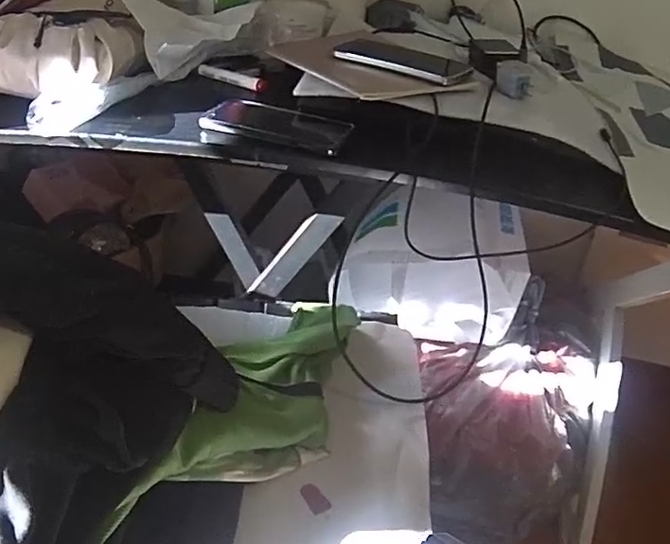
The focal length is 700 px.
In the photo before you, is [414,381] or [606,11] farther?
[606,11]

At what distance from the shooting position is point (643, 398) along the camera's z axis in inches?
60.57

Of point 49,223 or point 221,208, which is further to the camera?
point 49,223

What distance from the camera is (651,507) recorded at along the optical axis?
1.31 metres

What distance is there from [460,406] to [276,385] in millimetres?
489

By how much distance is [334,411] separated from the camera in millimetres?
732

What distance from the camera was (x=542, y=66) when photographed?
0.97m

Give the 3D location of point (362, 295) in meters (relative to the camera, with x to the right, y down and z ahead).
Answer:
(0.044, 0.036, 1.117)

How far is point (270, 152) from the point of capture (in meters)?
0.75

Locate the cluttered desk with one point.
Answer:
(411, 149)

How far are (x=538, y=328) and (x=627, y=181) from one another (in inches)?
21.10

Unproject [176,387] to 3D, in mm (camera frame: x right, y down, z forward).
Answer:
(-136, 99, 597)

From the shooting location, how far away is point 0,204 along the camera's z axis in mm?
1103

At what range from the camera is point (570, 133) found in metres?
0.79

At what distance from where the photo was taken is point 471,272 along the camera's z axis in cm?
110.0

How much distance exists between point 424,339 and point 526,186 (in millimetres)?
458

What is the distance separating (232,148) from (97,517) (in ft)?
1.37

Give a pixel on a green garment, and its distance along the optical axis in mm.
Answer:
(250, 405), 664 mm
